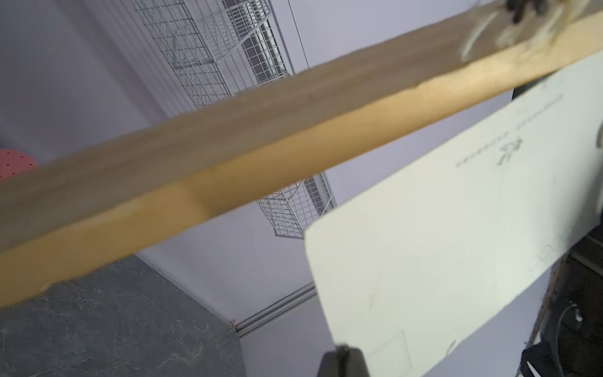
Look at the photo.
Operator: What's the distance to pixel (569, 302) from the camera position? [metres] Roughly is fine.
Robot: 0.18 metres
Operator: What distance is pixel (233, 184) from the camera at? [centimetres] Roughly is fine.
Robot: 7 centimetres
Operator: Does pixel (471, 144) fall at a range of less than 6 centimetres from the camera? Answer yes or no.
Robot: No
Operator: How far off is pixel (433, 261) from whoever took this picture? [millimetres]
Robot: 112 millimetres
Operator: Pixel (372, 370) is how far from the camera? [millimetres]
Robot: 116 millimetres
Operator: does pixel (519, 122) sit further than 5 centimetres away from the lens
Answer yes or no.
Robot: Yes
